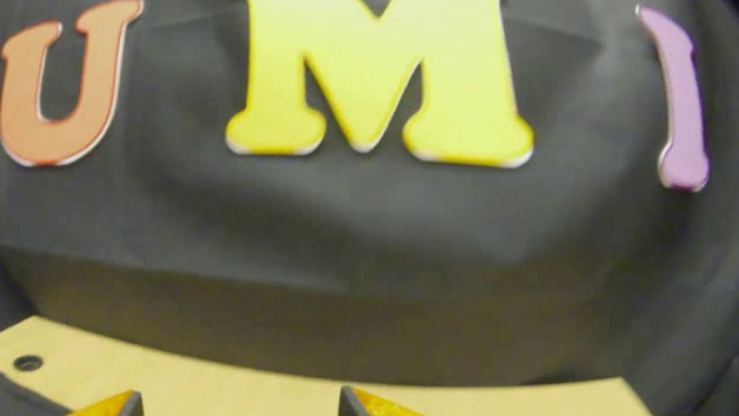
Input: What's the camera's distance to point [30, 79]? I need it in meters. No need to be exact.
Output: 0.46 m
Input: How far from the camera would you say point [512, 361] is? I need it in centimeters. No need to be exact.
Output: 56 cm
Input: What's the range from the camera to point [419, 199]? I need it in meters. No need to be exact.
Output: 0.49 m
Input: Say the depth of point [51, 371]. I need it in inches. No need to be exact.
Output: 14 in
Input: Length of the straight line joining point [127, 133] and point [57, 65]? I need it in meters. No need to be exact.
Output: 0.25 m
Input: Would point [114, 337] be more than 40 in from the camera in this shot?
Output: nope
